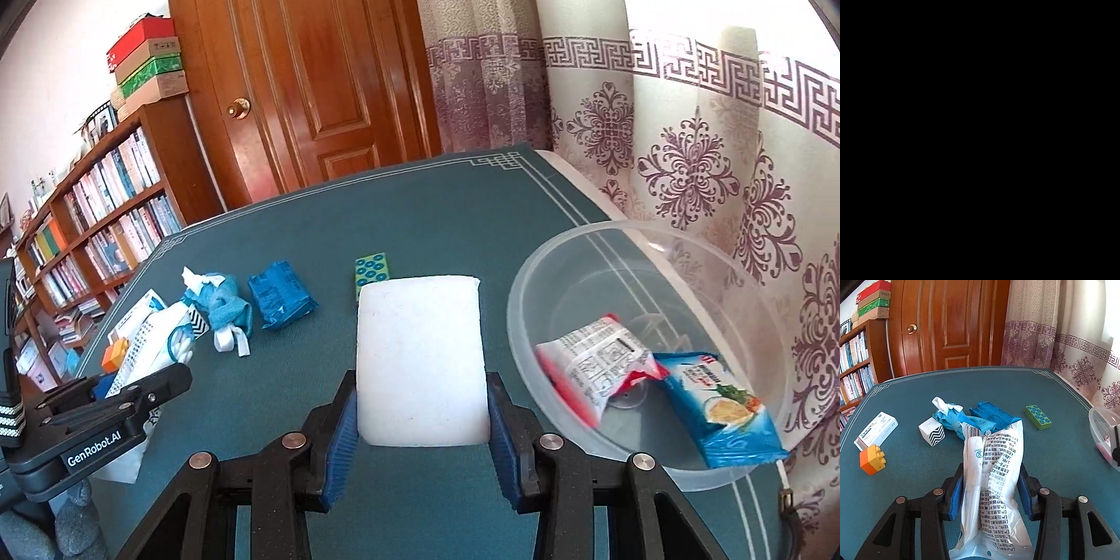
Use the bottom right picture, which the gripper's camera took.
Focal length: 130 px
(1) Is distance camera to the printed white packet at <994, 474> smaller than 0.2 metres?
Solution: Yep.
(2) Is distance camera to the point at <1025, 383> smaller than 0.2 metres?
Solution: Nope.
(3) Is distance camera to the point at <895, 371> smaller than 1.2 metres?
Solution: Yep.
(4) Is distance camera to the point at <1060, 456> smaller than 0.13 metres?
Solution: Nope.
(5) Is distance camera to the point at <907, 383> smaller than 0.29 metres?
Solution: Nope.
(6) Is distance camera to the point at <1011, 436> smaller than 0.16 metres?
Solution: Yep.
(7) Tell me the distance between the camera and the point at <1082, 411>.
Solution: Approx. 0.285 metres.
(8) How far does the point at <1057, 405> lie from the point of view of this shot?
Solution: Approx. 0.293 metres.
